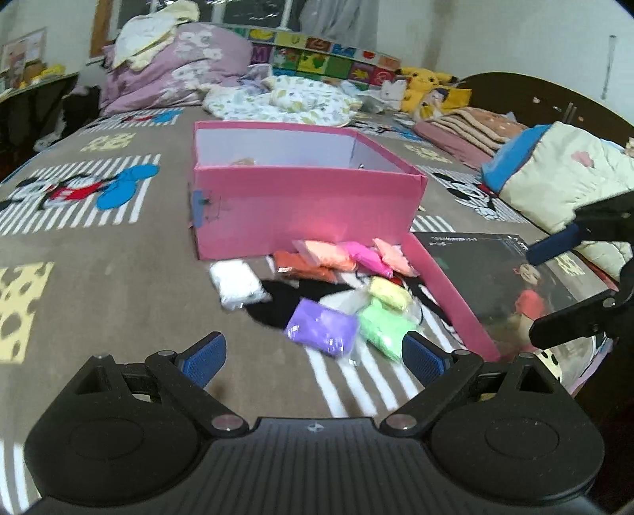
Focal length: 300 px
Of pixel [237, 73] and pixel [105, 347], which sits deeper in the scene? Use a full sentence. In terms of distance to the camera, between pixel [237, 73] and pixel [105, 347] the larger belongs to pixel [237, 73].
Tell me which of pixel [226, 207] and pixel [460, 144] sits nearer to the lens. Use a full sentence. Of pixel [226, 207] and pixel [460, 144], the camera is closer to pixel [226, 207].
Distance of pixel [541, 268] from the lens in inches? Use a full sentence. The distance between the lens and pixel [541, 268] is 15.8 inches.
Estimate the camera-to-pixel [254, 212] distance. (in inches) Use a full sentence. The distance from the camera to pixel [254, 212] is 11.7 inches.
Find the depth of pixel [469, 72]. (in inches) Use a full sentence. The camera is separated from pixel [469, 72] by 57.0 inches.
